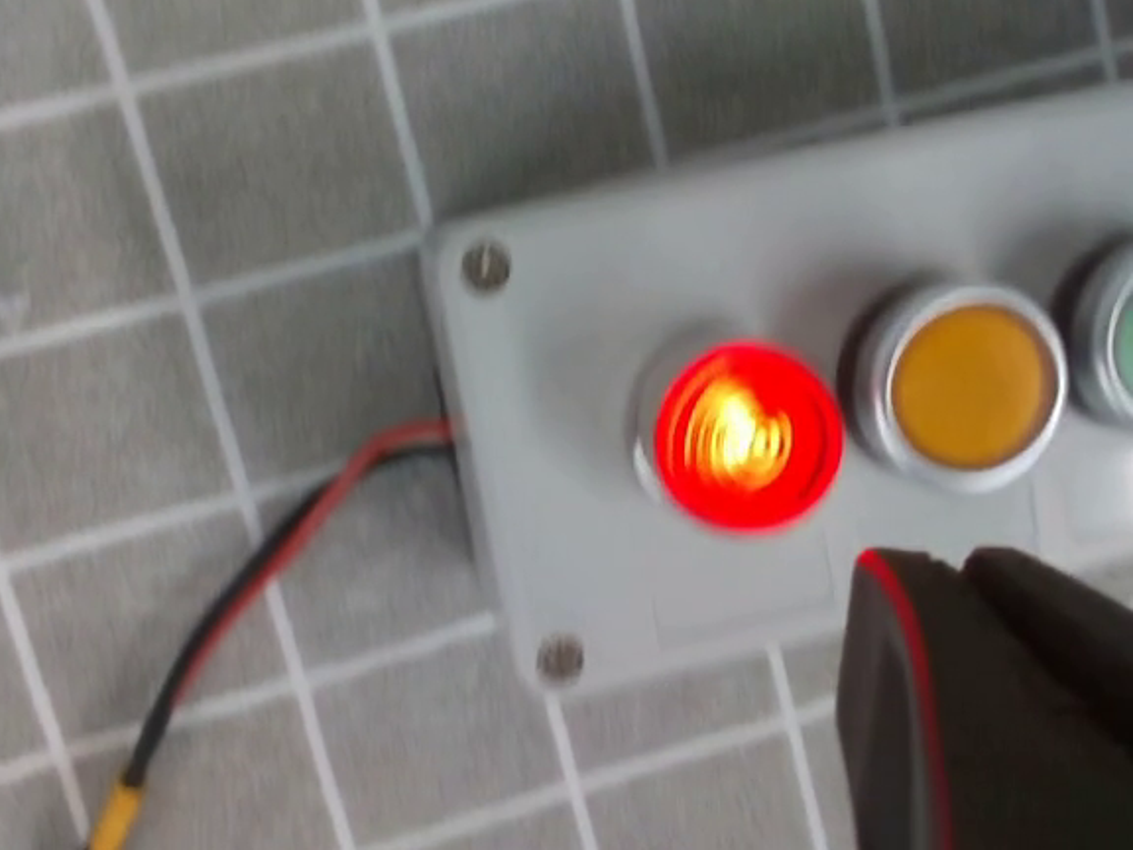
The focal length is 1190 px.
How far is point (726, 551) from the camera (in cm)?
17.6
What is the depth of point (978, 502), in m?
0.180
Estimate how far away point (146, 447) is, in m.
0.229
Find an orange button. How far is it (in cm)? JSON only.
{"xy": [970, 386], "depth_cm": 16.5}
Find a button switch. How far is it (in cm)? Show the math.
Location: (746, 435)
Endpoints: (671, 384), (823, 497)
Span in the image = √((823 − 671)² + (497 − 384)²) = 189 px
True span ≈ 2.5 cm
Depth = focal length × true span / span in the image = 1190 × 2.5 / 189 = 15.7 cm
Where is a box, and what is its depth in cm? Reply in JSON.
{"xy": [663, 555], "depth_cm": 17.5}
